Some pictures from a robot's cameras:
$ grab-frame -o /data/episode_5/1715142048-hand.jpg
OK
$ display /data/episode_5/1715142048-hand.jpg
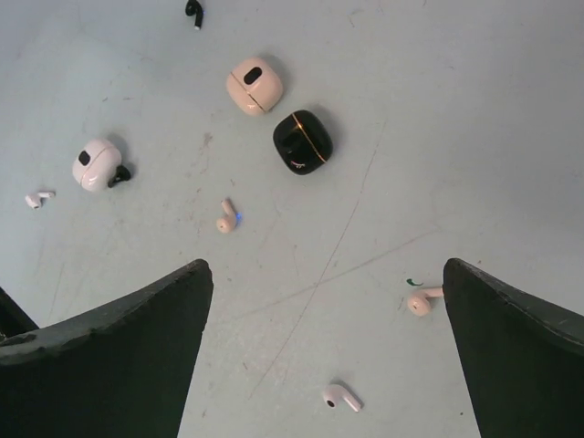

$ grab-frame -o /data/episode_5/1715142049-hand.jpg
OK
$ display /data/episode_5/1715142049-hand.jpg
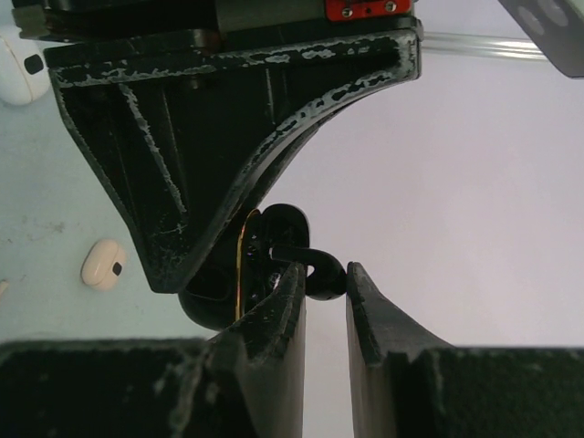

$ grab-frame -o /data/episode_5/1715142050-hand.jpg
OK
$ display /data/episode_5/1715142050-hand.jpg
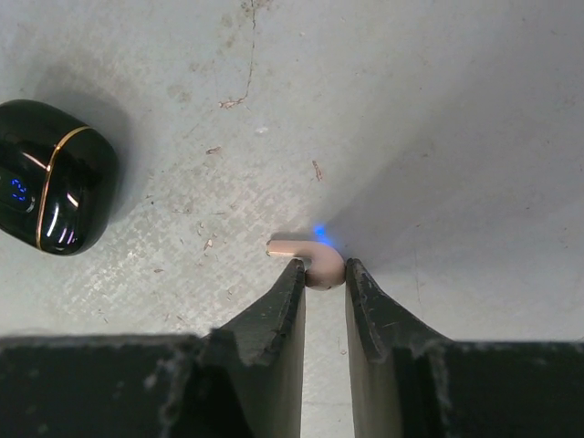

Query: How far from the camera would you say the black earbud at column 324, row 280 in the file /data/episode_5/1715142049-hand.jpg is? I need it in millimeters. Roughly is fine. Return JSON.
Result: {"estimate_mm": 140}
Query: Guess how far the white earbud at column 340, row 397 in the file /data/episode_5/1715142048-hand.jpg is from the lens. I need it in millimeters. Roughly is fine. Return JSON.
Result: {"estimate_mm": 304}
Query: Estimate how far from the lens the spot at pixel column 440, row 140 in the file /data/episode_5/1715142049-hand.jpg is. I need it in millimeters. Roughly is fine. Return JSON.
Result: {"estimate_mm": 796}
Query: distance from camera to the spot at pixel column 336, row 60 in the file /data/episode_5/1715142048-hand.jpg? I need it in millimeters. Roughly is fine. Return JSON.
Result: {"estimate_mm": 353}
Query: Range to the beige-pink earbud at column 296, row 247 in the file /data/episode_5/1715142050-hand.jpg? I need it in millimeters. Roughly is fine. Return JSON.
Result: {"estimate_mm": 149}
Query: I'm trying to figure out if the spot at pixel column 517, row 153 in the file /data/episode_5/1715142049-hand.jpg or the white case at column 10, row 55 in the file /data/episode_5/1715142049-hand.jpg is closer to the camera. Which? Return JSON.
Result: {"estimate": "white case at column 10, row 55 in the file /data/episode_5/1715142049-hand.jpg"}
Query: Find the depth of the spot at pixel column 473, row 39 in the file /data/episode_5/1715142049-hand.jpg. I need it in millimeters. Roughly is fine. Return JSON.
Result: {"estimate_mm": 808}
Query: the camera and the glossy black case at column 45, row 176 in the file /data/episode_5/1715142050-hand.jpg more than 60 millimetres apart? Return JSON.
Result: {"estimate": true}
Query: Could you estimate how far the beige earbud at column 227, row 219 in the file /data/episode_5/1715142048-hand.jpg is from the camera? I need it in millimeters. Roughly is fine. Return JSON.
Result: {"estimate_mm": 360}
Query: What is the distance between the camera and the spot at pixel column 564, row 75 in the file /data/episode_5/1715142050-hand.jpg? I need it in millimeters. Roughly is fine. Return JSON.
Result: {"estimate_mm": 105}
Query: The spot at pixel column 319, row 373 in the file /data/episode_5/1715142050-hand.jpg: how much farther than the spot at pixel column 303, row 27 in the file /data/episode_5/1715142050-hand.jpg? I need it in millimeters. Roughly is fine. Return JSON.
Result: {"estimate_mm": 64}
